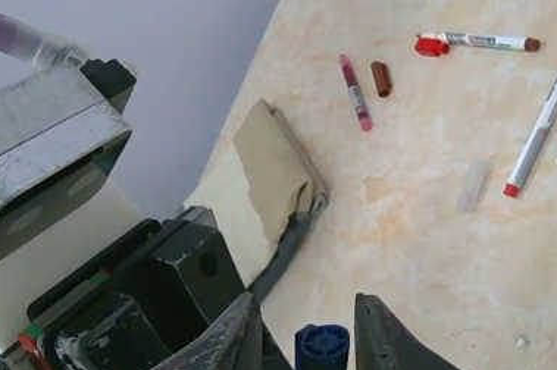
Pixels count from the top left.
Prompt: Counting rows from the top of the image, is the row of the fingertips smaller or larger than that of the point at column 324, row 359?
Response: The row number is smaller for the fingertips.

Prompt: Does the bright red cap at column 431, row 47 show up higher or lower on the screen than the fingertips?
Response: In the picture, the bright red cap at column 431, row 47 appears higher than the fingertips.

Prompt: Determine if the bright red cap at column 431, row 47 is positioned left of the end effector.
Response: no

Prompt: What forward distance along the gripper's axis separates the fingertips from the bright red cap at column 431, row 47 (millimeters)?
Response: 379mm in the pointing direction.

